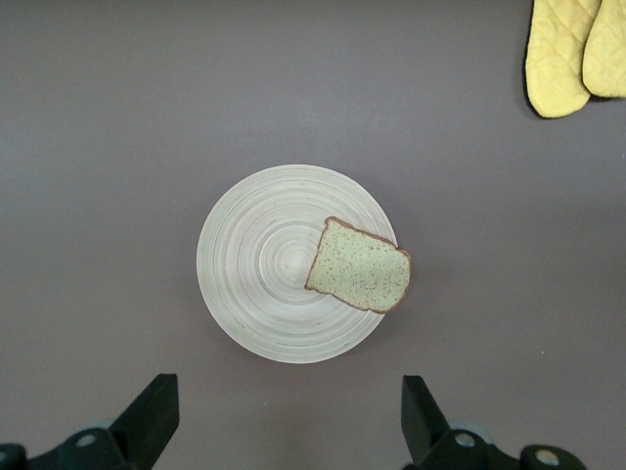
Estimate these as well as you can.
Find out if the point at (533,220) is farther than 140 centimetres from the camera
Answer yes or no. No.
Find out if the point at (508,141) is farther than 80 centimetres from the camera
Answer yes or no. No.
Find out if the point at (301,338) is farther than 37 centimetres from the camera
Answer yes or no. Yes.
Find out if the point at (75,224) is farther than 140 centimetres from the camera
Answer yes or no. No.
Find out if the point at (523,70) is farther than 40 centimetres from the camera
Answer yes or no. Yes.
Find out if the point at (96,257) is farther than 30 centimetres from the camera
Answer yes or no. Yes.
